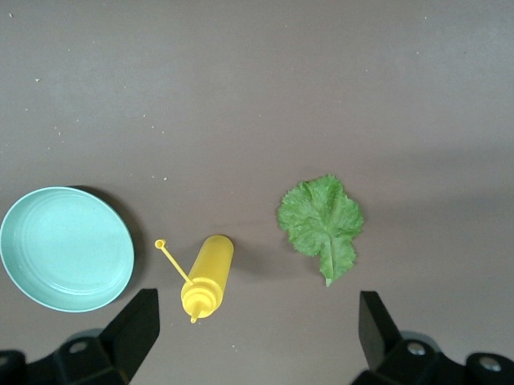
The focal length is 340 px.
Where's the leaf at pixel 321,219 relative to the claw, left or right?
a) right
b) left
a) right

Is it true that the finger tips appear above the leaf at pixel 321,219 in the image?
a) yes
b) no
b) no

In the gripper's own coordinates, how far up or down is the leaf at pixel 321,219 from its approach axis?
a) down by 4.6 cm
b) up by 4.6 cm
a) down by 4.6 cm

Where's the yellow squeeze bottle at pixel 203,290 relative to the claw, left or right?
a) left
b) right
a) left

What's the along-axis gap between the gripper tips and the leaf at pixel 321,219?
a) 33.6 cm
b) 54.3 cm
a) 33.6 cm

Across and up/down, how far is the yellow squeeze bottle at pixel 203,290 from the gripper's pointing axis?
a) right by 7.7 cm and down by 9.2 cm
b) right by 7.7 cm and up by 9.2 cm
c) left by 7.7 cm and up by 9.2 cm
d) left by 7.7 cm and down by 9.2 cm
d) left by 7.7 cm and down by 9.2 cm

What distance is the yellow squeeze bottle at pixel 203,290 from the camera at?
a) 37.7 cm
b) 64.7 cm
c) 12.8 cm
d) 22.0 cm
a) 37.7 cm

